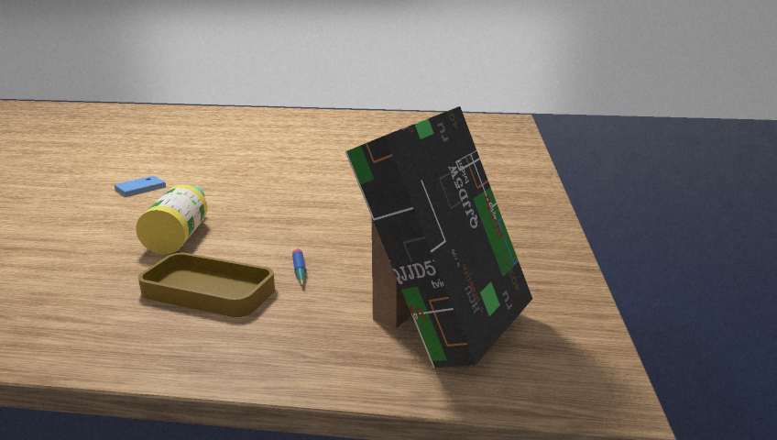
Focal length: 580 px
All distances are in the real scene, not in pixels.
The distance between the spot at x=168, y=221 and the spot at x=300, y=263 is 7.4 inches.
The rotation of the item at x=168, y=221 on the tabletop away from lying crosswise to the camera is 88 deg.
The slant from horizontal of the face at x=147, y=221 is 90 deg.
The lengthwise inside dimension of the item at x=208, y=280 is 5.5 inches.
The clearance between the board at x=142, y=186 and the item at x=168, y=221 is 5.7 inches.
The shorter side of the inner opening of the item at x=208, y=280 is 2.7 inches.
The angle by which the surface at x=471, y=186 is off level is 63 deg.
